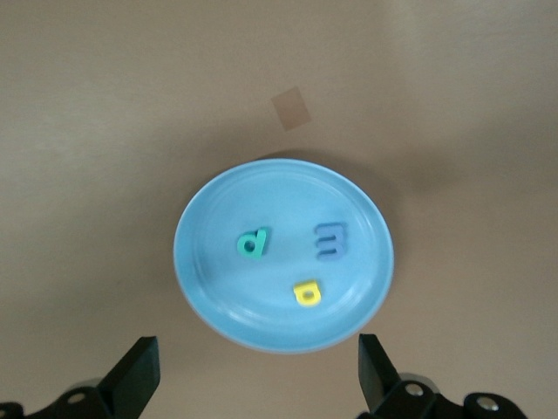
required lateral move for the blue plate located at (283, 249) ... Right.
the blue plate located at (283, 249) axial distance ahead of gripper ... 16.1 cm.
